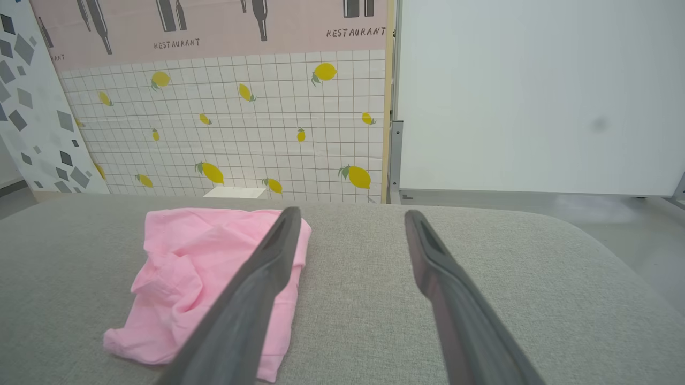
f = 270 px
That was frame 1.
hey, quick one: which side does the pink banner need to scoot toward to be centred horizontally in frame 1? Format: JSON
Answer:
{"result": "right"}
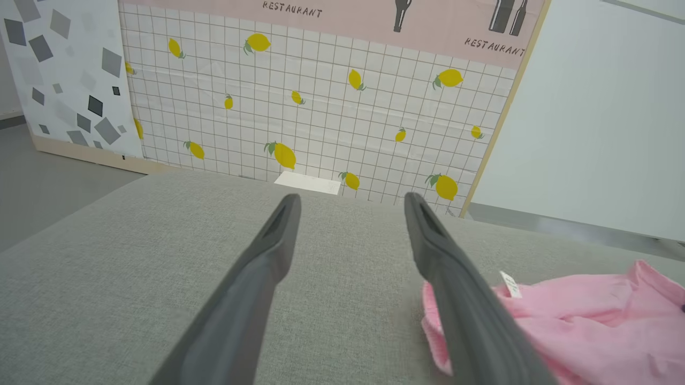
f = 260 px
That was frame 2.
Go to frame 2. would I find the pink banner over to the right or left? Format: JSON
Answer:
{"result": "right"}
